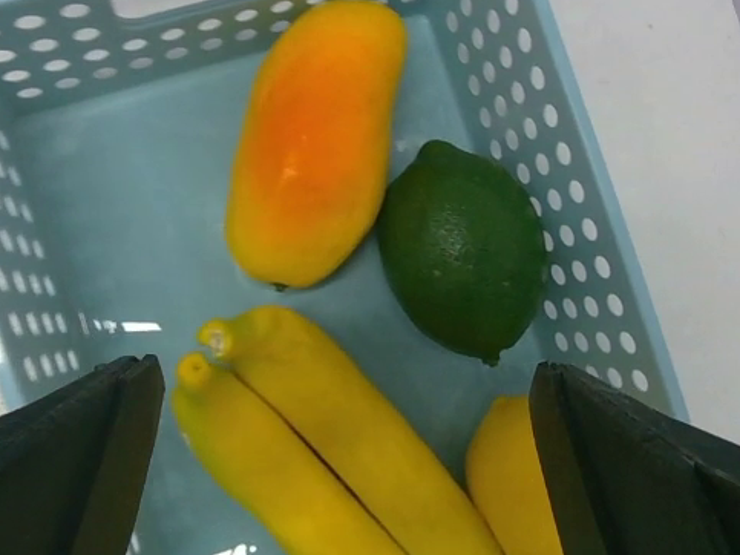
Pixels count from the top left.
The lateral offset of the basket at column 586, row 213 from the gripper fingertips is 8.9cm right.
